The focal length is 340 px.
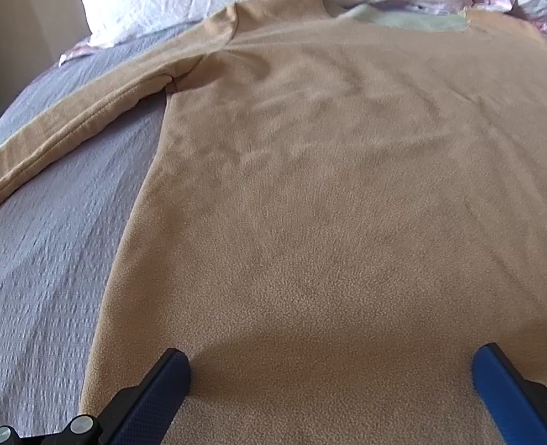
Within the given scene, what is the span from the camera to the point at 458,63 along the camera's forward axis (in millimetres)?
223

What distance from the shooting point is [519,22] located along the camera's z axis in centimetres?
28.6

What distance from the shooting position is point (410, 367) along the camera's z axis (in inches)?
3.53

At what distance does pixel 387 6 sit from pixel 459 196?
33.3 cm

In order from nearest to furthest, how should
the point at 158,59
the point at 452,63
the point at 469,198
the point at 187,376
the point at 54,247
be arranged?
the point at 187,376, the point at 469,198, the point at 54,247, the point at 452,63, the point at 158,59

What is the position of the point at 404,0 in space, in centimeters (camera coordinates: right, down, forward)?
(14.5, -27.9, 33.1)

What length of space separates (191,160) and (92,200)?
64 mm

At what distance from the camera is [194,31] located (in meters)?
0.310

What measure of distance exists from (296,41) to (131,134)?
15.2 cm

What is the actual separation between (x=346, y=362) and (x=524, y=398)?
53mm

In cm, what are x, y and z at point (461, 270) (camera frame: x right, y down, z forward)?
(6.8, 1.6, 10.9)

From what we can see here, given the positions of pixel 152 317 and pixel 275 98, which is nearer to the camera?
pixel 152 317

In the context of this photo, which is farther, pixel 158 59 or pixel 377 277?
pixel 158 59

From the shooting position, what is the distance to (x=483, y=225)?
0.121m

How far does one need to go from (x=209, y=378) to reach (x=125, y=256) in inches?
2.34

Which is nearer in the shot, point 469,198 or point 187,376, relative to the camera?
point 187,376

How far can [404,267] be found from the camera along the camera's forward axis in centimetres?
11.3

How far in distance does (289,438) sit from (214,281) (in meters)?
0.059

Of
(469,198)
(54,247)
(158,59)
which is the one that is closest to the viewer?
(469,198)

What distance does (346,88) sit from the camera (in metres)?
0.197

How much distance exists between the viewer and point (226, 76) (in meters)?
0.218

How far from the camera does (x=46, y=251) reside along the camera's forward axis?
0.504 feet

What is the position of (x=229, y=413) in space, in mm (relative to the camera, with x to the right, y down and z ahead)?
(-15, 55, 89)
